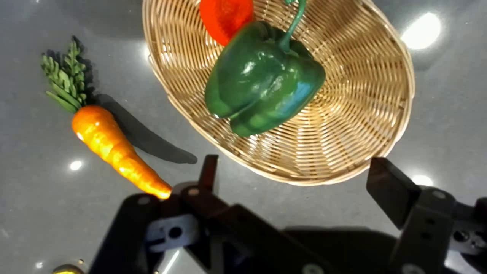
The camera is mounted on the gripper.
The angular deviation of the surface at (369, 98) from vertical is 31 deg.
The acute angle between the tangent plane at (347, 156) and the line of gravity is 38 deg.
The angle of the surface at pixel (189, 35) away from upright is 33 deg.
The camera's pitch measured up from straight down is 21 deg.
